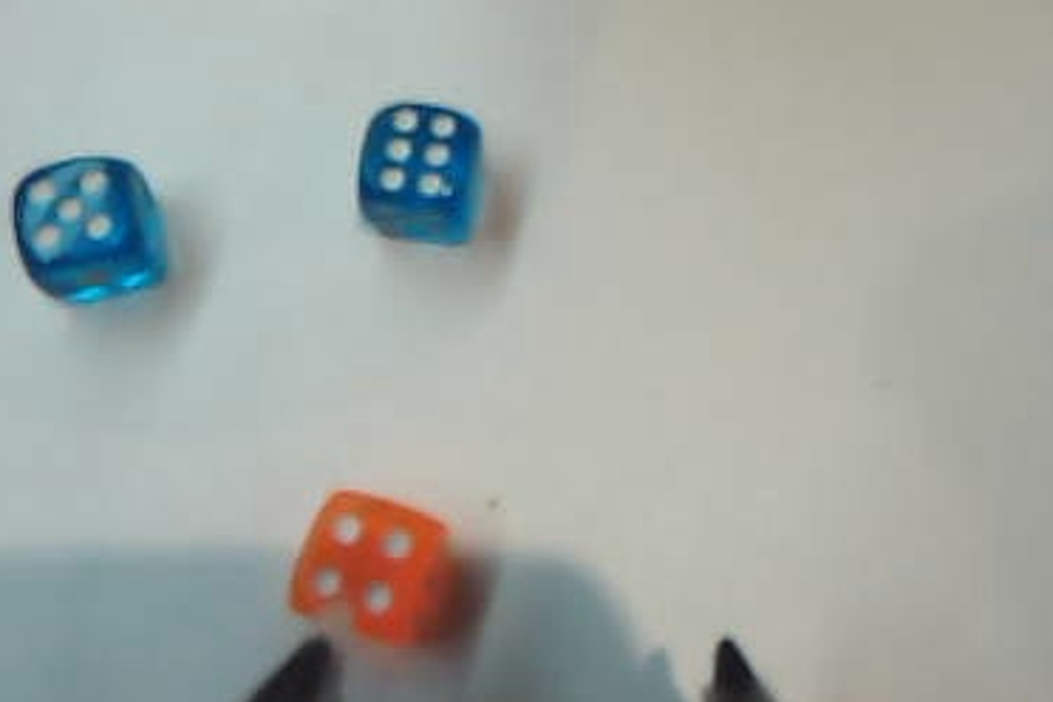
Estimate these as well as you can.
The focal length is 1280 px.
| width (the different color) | 1.6 cm |
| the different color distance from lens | 11.8 cm |
